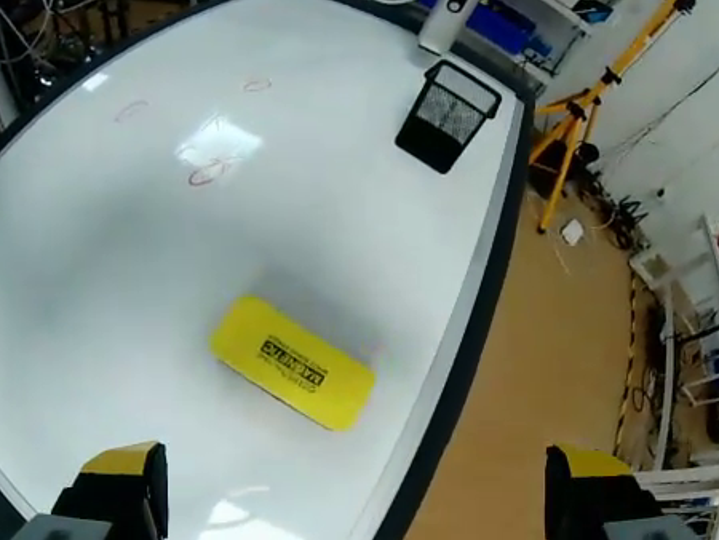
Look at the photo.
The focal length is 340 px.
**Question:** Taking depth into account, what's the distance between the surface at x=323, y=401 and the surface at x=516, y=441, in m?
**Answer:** 1.229

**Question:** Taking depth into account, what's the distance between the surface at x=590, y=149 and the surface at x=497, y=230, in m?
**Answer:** 1.854

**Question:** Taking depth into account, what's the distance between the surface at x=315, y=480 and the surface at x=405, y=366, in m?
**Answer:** 0.112

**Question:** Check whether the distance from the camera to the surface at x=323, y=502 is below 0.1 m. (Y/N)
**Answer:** N

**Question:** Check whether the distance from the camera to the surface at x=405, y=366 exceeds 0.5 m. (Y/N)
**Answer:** N

